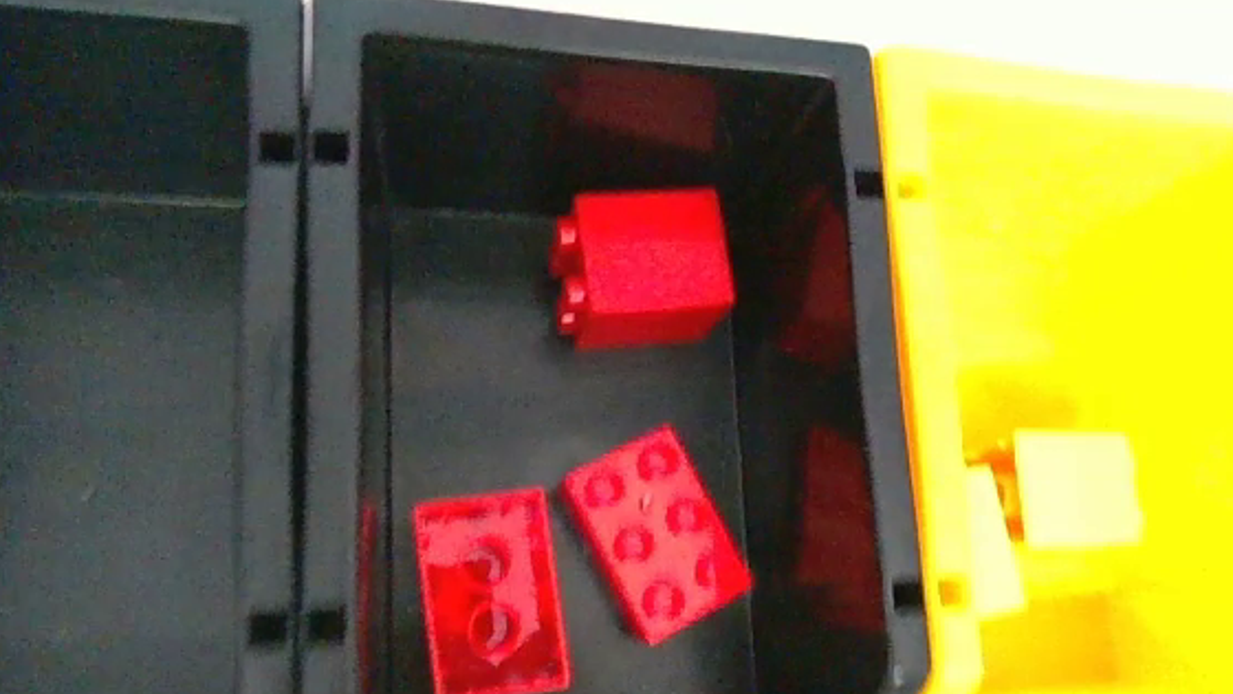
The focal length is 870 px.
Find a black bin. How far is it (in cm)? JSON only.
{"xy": [465, 120], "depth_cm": 20.3}
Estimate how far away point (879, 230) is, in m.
0.188
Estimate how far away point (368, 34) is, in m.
0.171
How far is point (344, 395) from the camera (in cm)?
15.8
